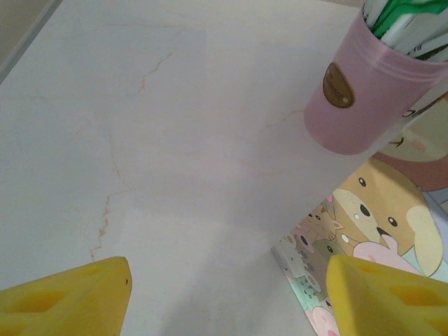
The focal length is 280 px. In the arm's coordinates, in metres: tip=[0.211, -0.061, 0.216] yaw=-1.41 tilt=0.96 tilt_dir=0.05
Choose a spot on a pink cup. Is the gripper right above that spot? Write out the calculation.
Pink cup: pixel (374, 83)
Spot straight below the gripper: (200, 302)
Offset right in the image: about 0.158 m
Offset up in the image: about 0.185 m
Image right, in the arm's axes = (cos(yaw), sin(yaw)) = (cos(-1.41), sin(-1.41)) = (0.160, -0.987)
Image up, in the arm's axes = (-sin(yaw), cos(yaw)) = (0.987, 0.160)
Move = offset right * image right + offset up * image up = 0.158 * (0.160, -0.987) + 0.185 * (0.987, 0.160) = (0.208, -0.126) m
New position = tip + move = (0.211, -0.061) + (0.208, -0.126) = (0.419, -0.187) m
Length of the move = sqrt(0.208^2 + (-0.126)^2) = 0.243 m
Lined up (within 0.02 m)? 0.243 >= 0.02, so no
